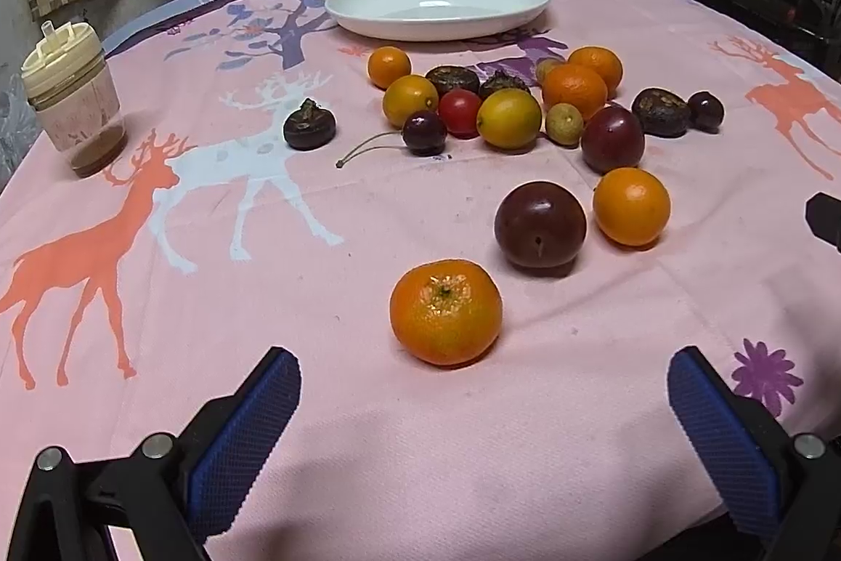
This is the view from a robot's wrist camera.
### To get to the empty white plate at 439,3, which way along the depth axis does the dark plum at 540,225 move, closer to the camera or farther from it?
farther

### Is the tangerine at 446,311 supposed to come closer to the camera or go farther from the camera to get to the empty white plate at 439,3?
farther

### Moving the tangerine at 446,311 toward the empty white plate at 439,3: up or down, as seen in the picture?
up

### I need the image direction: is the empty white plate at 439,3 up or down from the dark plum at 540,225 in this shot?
up

